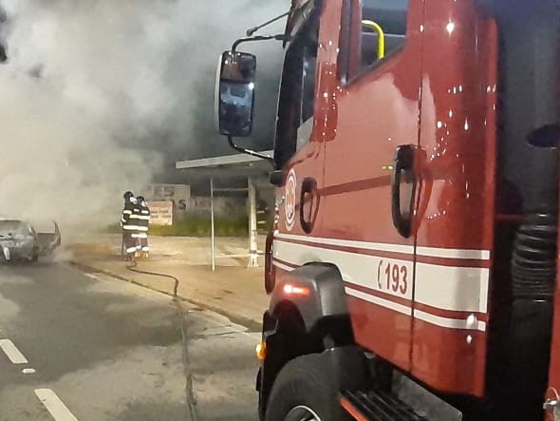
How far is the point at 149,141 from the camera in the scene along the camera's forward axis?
23.9 metres

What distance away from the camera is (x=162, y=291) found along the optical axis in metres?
13.9

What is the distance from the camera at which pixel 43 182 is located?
23890 mm

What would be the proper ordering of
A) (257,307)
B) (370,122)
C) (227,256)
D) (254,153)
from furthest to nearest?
1. (227,256)
2. (257,307)
3. (254,153)
4. (370,122)

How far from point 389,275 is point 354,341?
54 centimetres

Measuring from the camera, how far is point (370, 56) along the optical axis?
10.8 feet

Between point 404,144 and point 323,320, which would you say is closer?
point 404,144

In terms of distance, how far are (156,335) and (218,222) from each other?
22.4 meters

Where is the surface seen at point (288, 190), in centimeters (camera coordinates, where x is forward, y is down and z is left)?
(432, -10, -3)

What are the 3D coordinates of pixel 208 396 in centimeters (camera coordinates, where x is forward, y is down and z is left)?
(672, 154, 59)

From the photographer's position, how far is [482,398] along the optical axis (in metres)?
2.36

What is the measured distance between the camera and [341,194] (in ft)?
10.9

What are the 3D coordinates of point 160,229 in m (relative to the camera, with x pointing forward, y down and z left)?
(24.82, 0.58, 3.65)

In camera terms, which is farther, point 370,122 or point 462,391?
point 370,122

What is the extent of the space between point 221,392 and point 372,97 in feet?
14.5

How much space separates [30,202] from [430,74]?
23.0 m

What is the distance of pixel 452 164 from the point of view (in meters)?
2.39

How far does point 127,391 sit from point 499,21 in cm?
520

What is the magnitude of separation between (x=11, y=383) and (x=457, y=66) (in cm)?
563

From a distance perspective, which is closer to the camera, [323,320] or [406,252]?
[406,252]

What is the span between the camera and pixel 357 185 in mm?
3115

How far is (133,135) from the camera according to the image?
23631 mm

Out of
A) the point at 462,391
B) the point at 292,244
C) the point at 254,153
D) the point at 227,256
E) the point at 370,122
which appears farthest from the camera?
the point at 227,256
